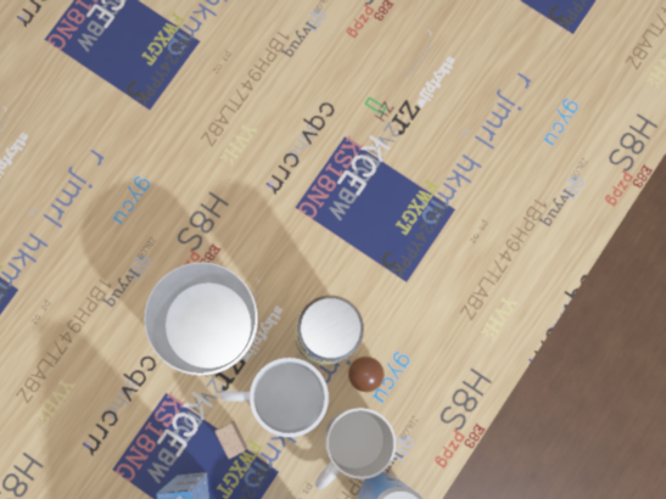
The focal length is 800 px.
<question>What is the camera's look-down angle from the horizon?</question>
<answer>79 deg</answer>
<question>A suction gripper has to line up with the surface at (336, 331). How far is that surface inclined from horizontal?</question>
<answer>0 deg</answer>
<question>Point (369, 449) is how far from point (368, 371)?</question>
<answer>0.093 m</answer>
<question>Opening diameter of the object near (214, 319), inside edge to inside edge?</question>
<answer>0.113 m</answer>
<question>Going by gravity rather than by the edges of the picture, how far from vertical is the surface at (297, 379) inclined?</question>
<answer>90 deg</answer>
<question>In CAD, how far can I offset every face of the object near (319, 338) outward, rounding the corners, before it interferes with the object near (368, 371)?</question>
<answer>0.010 m</answer>
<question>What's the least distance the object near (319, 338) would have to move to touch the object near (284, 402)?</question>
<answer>0.006 m</answer>
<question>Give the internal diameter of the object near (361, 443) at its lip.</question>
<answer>0.067 m</answer>
